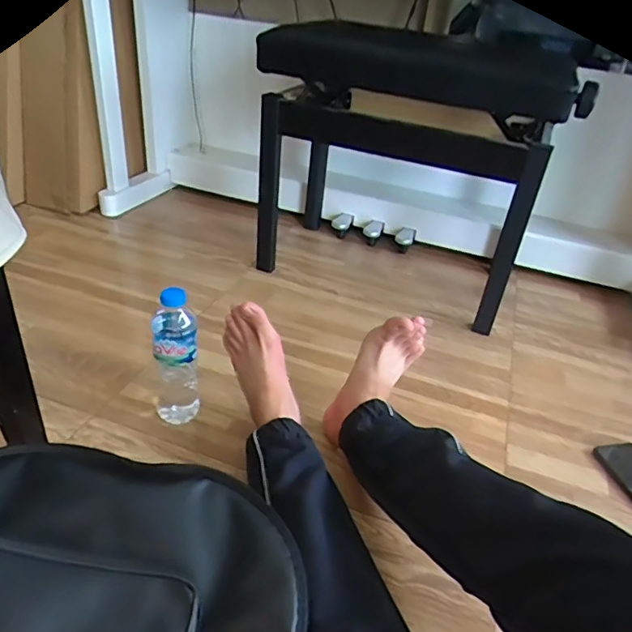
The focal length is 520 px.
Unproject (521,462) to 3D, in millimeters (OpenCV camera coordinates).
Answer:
(305, 217, 778)

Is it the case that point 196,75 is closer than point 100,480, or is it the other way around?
point 100,480

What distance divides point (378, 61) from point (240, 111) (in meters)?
0.56

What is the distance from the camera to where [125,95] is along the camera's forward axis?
142.1cm

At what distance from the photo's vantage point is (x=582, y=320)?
1120mm

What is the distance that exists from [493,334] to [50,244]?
105.2 centimetres

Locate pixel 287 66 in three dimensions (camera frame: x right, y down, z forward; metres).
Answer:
(-0.065, -0.560, 1.180)

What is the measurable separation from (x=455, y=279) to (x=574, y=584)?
87.0 cm

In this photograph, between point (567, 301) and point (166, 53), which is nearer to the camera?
point (567, 301)

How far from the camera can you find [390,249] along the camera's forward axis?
1341 millimetres

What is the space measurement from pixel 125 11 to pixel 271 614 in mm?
1415

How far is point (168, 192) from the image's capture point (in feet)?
4.87

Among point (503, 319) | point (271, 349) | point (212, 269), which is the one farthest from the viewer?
point (212, 269)

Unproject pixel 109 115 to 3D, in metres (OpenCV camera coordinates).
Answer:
(-0.514, -0.500, 1.307)

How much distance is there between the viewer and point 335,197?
1373 mm

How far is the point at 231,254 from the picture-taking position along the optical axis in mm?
1260

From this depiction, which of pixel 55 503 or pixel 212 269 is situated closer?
pixel 55 503

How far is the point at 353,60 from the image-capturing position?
111.0cm

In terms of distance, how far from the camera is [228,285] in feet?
3.78

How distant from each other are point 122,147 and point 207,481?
1.08 meters

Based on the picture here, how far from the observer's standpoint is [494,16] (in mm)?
1381

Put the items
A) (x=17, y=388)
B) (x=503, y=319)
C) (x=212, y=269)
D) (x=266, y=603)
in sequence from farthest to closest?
(x=212, y=269)
(x=503, y=319)
(x=17, y=388)
(x=266, y=603)

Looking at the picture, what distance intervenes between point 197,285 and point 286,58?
54.4 cm
